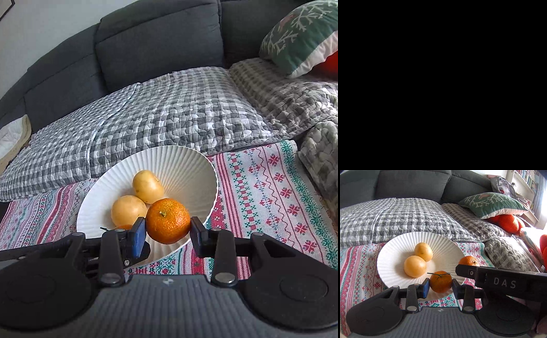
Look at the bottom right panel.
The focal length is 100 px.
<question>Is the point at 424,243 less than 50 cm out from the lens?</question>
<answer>Yes</answer>
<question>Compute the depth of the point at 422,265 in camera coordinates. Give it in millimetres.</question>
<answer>Close to 194 mm.</answer>
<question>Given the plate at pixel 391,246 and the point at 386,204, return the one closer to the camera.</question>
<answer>That would be the plate at pixel 391,246.</answer>
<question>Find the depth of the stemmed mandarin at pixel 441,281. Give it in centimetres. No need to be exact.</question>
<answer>About 13 cm from the camera.</answer>
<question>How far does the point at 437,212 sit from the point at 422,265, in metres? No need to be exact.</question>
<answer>It's about 0.32 m.</answer>
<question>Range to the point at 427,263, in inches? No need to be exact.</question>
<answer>10 in from the camera.</answer>
